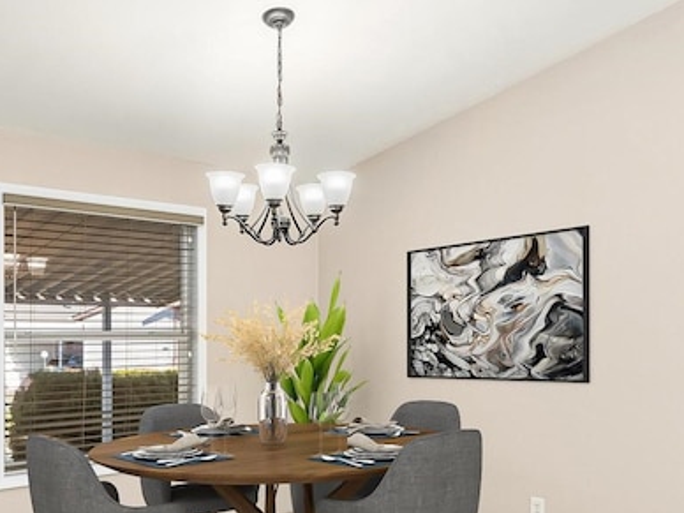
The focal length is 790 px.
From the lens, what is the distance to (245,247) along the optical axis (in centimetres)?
499

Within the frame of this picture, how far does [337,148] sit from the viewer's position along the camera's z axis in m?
4.83

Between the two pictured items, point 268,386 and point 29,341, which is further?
point 29,341

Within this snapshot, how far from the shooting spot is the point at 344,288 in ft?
17.0

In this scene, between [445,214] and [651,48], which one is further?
[445,214]

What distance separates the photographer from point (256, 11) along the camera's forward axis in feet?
10.5

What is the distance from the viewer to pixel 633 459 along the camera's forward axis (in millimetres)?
3608

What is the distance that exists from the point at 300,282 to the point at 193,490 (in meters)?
2.22

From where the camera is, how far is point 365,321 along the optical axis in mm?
4995

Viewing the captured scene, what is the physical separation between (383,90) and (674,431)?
2.14 m

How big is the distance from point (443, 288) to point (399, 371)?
2.06 feet

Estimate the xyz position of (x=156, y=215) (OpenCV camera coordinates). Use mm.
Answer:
(-1074, -233, 4537)

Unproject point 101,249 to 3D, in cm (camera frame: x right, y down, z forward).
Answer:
(-133, -4, 434)

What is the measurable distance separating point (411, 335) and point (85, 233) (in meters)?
1.95

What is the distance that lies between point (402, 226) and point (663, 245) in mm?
1640

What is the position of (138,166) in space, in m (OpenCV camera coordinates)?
(-1.16, -0.51, 4.47)

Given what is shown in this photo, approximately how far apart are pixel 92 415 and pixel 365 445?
2.08 metres

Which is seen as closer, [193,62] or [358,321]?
[193,62]

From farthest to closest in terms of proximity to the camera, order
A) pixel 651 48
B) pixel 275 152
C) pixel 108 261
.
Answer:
pixel 108 261 → pixel 651 48 → pixel 275 152

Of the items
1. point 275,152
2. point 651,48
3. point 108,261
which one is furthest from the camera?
point 108,261

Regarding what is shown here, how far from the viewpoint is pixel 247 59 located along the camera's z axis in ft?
11.8

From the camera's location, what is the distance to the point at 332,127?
4.48 metres

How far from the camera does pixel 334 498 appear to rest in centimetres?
294
